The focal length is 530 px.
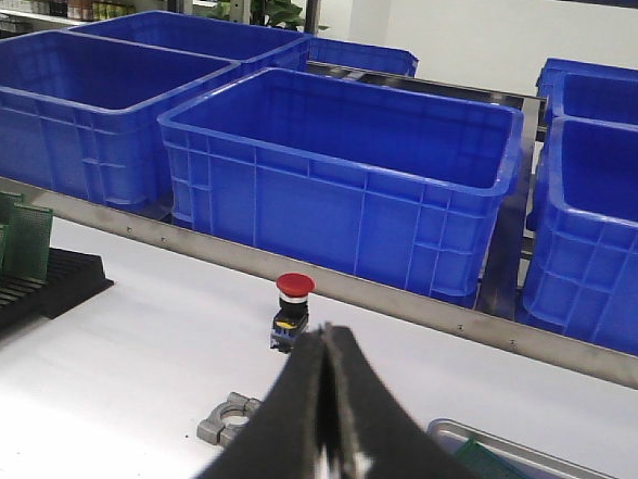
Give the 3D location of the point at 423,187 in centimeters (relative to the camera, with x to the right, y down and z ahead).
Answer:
(11.2, -5.6, 56.9)

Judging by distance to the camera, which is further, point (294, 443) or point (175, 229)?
point (175, 229)

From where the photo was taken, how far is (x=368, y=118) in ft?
2.872

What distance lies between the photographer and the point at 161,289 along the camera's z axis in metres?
0.642

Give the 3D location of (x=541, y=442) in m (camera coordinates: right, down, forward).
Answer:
(0.196, 0.178, 0.482)

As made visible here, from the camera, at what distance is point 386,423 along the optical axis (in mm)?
78

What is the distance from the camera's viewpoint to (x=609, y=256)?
534 mm

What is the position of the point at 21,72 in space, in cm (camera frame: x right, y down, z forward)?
(-55.2, -31.0, 98.7)

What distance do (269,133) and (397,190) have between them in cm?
41.4

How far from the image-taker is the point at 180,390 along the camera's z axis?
488 millimetres

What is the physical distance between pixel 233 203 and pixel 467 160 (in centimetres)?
38.8

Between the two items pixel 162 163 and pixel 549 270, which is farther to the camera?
pixel 162 163

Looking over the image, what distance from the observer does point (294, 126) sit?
929mm

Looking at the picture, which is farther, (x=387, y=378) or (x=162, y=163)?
(x=162, y=163)

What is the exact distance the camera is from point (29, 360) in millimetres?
501

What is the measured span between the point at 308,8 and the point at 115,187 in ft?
6.069

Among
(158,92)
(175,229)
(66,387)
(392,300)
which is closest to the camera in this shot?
(66,387)

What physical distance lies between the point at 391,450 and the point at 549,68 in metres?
1.863

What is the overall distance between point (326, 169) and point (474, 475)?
548 millimetres

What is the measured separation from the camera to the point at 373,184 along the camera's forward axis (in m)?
0.590

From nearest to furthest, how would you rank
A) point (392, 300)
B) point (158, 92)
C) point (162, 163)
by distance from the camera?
point (392, 300), point (162, 163), point (158, 92)

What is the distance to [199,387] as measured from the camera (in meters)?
0.496

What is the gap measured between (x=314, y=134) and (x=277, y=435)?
87.1cm
